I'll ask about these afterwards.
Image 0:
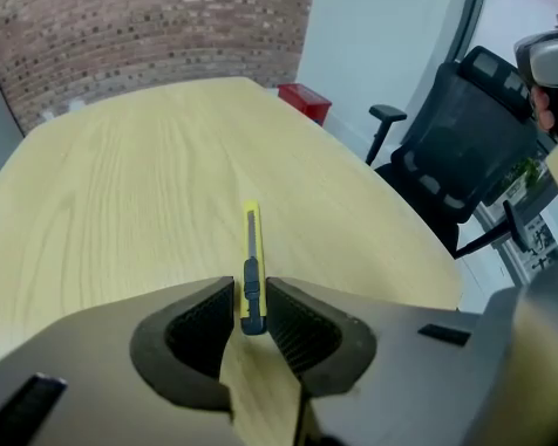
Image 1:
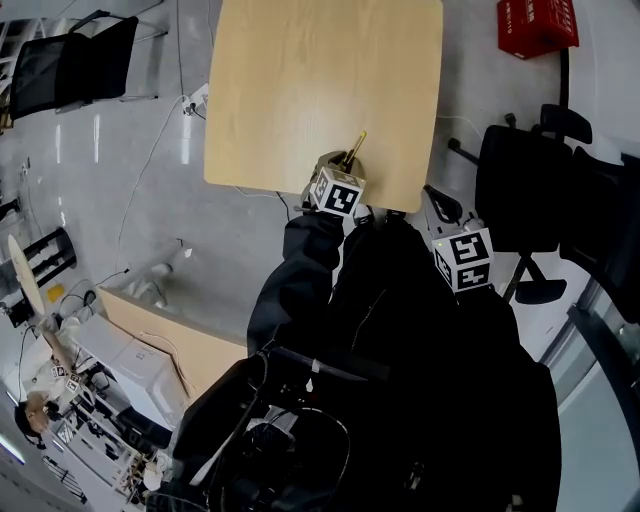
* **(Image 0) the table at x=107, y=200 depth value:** 4.8 in
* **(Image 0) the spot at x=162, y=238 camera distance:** 4.7 in
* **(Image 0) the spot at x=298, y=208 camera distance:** 6.4 in
